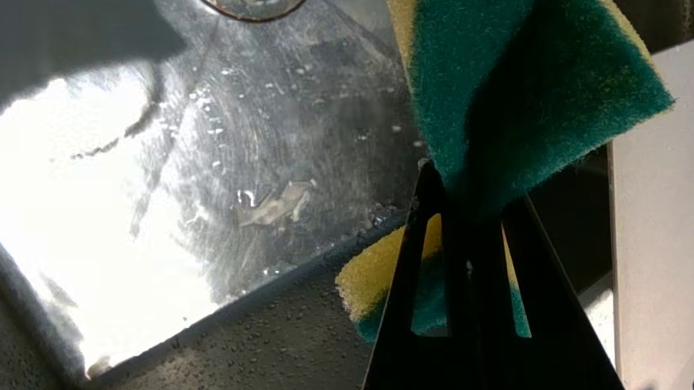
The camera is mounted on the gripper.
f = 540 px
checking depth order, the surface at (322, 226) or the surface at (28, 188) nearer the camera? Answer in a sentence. Looking at the surface at (322, 226) and the surface at (28, 188), the camera sits closer to the surface at (28, 188).
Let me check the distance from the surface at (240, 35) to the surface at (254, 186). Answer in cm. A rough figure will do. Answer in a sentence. distance from the surface at (240, 35) to the surface at (254, 186) is roughly 12 centimeters
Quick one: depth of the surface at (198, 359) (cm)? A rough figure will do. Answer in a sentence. The surface at (198, 359) lies at roughly 42 centimeters from the camera.
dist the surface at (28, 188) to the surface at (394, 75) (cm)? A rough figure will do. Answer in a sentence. Taking depth into account, the surface at (28, 188) and the surface at (394, 75) are 29 centimeters apart.
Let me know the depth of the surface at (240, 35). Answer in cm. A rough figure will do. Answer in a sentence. Looking through the camera, the surface at (240, 35) is about 43 centimeters away.
